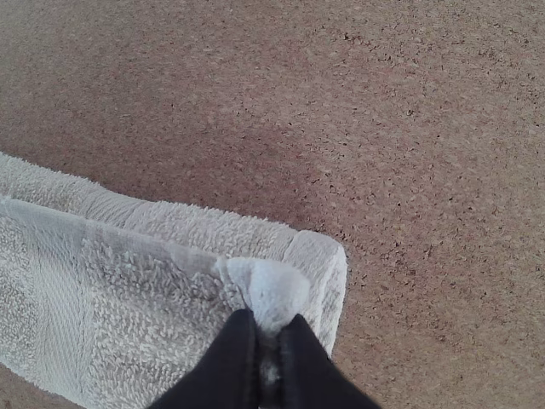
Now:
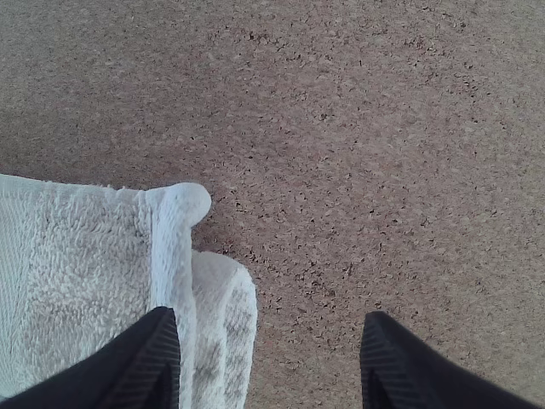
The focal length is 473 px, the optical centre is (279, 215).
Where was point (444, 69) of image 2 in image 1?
[512, 78]
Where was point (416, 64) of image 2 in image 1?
[489, 72]
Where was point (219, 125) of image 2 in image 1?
[316, 114]
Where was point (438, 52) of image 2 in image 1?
[506, 63]
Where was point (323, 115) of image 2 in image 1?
[410, 111]
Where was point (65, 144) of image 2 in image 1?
[158, 122]
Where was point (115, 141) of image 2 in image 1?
[212, 122]
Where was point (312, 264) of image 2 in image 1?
[397, 245]
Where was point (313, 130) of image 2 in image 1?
[402, 124]
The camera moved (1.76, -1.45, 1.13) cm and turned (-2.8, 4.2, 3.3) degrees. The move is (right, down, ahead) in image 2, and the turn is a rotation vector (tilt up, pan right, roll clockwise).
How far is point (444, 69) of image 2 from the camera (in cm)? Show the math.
Same point in image 1: (512, 78)
Lens distortion: too large to triangulate
Depth by eye ≈ 13.3 cm
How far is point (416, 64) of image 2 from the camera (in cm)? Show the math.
Same point in image 1: (489, 72)
Lens distortion: too large to triangulate
Depth by eye ≈ 13.4 cm
